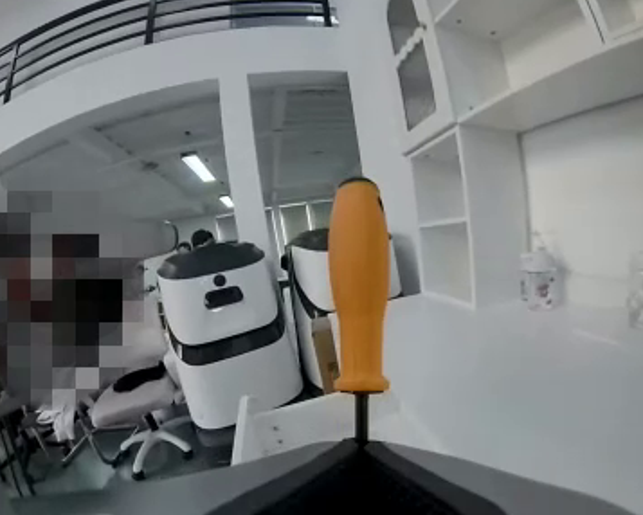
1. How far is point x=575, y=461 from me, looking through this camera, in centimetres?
approximately 14.1 cm
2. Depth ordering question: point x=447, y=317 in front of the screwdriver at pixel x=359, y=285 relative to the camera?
no
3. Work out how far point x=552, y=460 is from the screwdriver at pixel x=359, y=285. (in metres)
approximately 0.273 m
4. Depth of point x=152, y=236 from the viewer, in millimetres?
approximately 184 mm
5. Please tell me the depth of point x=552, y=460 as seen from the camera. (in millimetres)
approximately 156 mm
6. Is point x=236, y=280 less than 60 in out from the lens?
yes
